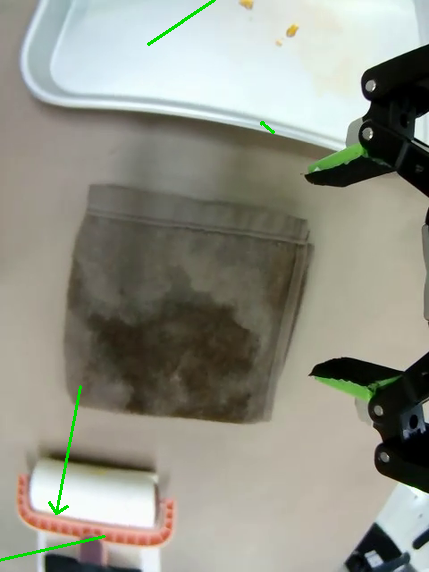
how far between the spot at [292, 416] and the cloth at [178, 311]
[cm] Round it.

Around 15 cm

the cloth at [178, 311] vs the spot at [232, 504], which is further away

The spot at [232, 504]

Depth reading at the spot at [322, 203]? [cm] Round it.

Around 24 cm

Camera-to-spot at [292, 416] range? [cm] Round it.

Around 28 cm

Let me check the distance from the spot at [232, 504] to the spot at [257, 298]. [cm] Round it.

Around 24 cm

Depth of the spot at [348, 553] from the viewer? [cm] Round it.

Around 39 cm

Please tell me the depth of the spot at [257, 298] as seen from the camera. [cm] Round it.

Around 23 cm

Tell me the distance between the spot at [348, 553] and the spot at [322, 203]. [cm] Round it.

Around 56 cm

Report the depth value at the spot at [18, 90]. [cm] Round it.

Around 18 cm

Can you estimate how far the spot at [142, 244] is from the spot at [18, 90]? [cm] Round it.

Around 16 cm

